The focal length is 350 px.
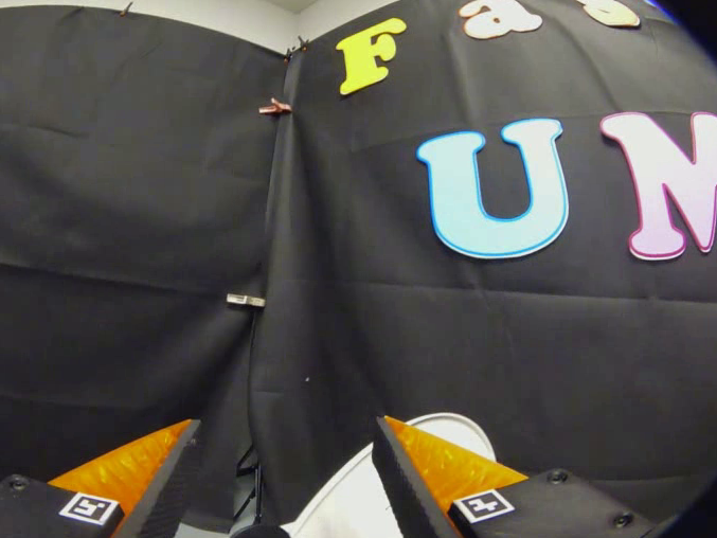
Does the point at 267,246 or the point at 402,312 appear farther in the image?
the point at 267,246

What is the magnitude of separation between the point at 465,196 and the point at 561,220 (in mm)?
223

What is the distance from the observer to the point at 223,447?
2.931 feet

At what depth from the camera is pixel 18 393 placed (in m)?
0.459

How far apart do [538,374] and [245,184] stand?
950mm

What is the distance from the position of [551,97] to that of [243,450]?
139.2 cm

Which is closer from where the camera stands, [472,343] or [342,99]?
[472,343]

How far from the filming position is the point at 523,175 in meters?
0.615

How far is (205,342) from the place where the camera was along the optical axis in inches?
34.35

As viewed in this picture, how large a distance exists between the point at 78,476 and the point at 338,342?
0.860 metres

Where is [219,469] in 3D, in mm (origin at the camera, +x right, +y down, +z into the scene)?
(-411, 740, 867)

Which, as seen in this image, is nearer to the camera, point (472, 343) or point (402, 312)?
point (472, 343)

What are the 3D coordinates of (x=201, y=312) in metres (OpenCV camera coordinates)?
(-0.427, 0.138, 0.876)

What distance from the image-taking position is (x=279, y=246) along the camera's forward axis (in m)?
1.013

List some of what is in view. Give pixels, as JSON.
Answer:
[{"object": "white toilet lid", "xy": [346, 537]}]

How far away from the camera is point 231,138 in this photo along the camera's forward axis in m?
0.971

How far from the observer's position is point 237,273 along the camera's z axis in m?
0.960

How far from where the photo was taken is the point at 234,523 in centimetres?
81.4
